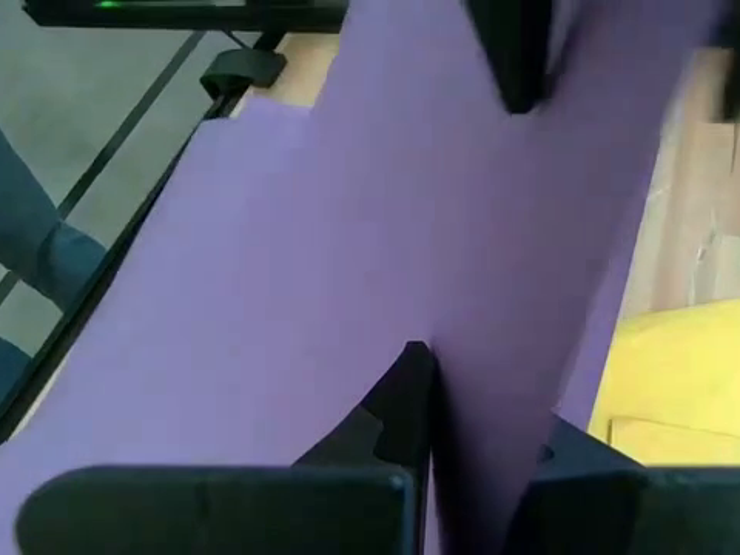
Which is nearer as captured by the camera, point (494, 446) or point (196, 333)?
point (494, 446)

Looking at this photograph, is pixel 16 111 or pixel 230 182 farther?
pixel 16 111

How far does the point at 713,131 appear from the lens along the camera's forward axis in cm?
21.7

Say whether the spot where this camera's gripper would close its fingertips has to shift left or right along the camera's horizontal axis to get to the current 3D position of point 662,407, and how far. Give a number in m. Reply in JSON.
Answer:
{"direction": "right", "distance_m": 0.087}

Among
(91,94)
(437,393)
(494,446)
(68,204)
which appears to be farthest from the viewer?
(91,94)

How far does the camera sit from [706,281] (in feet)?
0.61

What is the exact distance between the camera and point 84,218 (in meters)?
1.52

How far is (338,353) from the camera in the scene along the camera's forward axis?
0.21m

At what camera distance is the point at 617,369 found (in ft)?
0.59

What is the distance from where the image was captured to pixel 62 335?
0.860 ft

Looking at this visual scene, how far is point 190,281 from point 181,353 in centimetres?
4.0

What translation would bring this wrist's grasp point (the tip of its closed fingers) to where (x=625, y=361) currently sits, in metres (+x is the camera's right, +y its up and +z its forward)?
(0.079, -0.012, 0.071)

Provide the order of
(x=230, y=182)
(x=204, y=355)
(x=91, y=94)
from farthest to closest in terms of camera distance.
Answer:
(x=91, y=94), (x=230, y=182), (x=204, y=355)

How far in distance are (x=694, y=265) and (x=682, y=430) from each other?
0.217 ft

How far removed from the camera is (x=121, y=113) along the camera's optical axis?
175.3cm

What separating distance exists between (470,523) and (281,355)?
159mm

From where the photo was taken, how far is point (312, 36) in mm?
341

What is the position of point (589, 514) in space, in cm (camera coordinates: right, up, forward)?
(1.9, -2.1, 4.3)

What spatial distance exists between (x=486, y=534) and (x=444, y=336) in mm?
36

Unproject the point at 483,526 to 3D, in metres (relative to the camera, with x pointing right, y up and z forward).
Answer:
(0.016, -0.035, 0.070)

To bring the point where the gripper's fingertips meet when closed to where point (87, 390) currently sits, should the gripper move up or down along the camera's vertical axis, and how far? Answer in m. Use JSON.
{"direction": "down", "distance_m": 0.035}

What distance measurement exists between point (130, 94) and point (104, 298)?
71.03 inches

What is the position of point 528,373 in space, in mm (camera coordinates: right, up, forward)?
(21, -13, 66)

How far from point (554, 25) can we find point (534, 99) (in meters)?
0.01

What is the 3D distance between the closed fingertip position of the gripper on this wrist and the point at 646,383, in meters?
0.11

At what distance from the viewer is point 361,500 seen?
33mm

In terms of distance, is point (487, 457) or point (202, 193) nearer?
point (487, 457)
